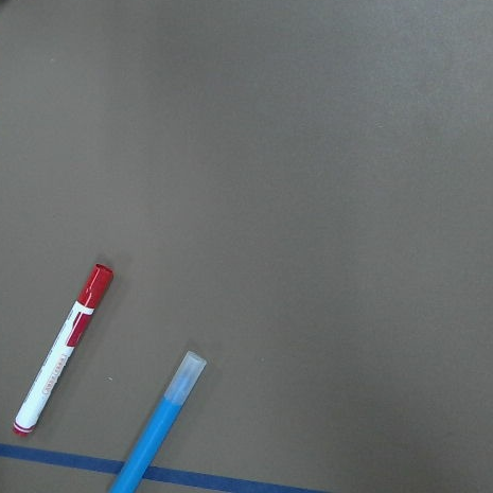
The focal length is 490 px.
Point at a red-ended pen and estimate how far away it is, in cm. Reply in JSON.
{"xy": [98, 281], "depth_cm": 36.3}
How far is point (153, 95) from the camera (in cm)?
37.3
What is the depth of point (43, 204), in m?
0.391
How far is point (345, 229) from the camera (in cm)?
33.2
